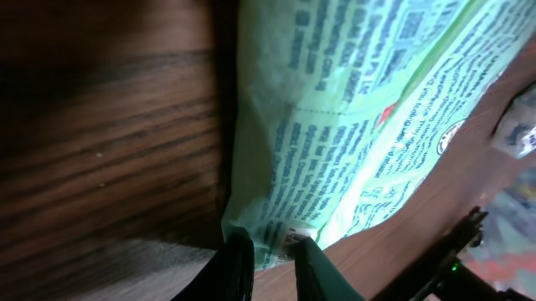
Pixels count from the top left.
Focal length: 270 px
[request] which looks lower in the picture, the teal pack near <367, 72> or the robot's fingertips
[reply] The robot's fingertips.
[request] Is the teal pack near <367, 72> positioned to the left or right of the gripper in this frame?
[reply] Right.
